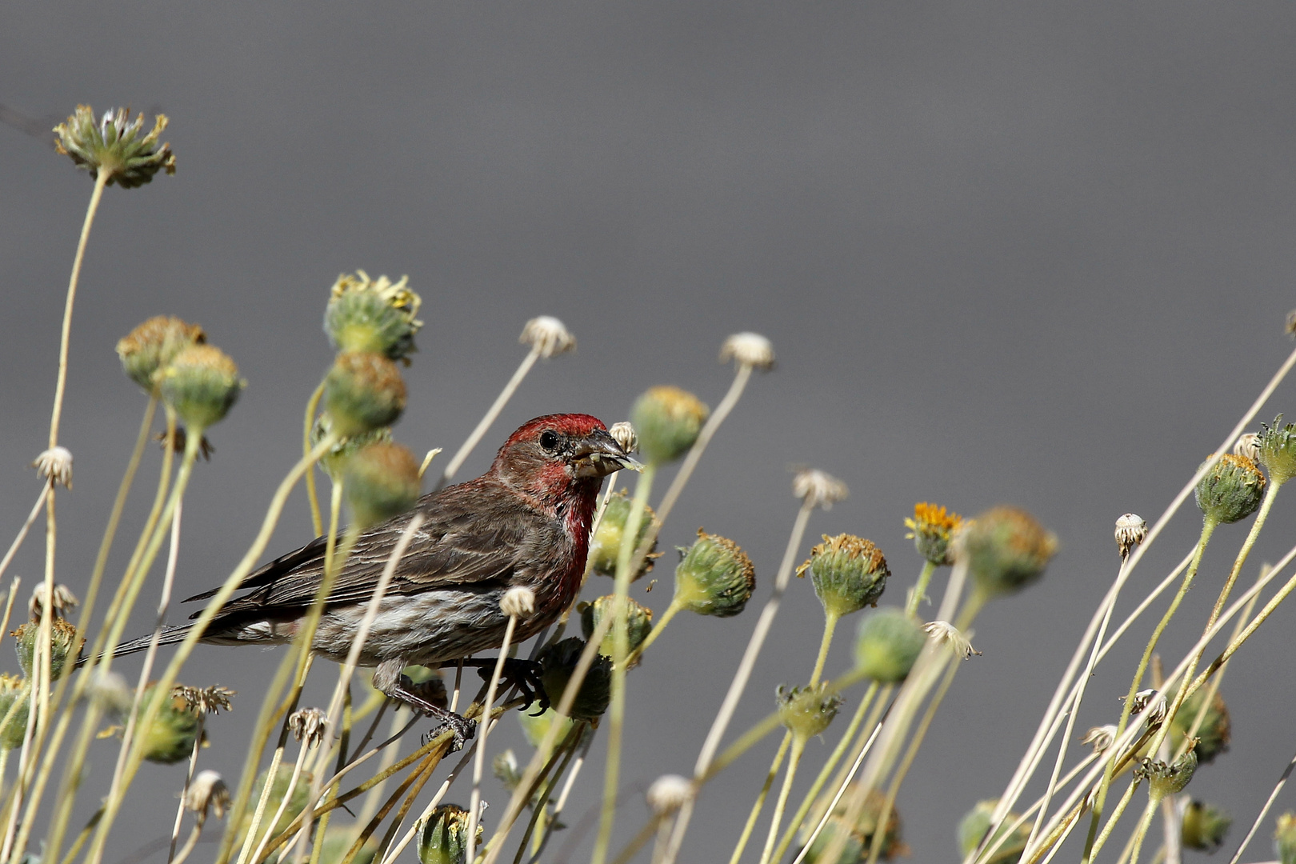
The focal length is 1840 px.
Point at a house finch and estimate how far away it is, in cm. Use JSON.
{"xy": [442, 562], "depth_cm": 48.8}
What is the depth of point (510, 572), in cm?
48.8
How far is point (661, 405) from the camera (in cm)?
32.8
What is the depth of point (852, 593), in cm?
38.0
